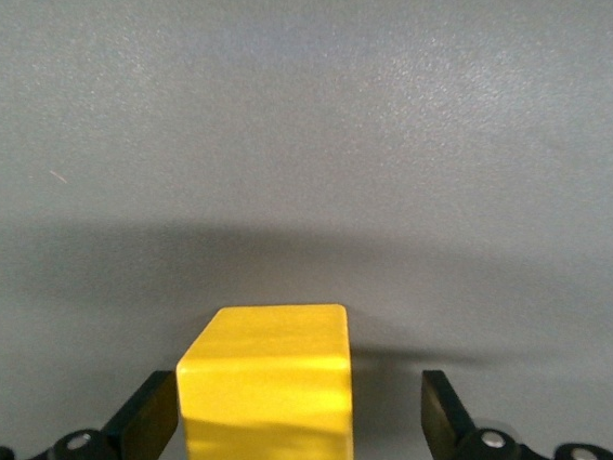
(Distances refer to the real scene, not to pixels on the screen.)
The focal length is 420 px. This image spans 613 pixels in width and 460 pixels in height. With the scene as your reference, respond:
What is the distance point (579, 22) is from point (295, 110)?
10.6cm

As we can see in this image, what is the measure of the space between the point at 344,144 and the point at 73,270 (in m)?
0.116

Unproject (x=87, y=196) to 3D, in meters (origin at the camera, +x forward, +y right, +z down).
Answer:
(0.160, -0.083, -0.013)

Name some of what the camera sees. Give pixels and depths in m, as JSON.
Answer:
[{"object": "block", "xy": [268, 392], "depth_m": 0.112}]

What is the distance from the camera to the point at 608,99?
15.0cm

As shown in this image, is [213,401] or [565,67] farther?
[565,67]

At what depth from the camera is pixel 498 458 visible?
0.095 m

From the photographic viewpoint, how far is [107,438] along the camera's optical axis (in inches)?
4.58

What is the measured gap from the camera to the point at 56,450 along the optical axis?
4.11 inches

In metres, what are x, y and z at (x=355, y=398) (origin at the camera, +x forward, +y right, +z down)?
(0.169, 0.020, 0.069)

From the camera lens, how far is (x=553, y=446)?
169 millimetres

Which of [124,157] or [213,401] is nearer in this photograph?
[213,401]

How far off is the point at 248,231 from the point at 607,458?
124 mm

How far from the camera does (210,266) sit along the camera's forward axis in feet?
0.534

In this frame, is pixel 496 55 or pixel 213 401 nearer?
pixel 213 401

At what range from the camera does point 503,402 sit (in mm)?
167

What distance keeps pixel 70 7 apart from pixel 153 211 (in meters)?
0.077

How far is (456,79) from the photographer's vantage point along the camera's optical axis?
0.151 meters
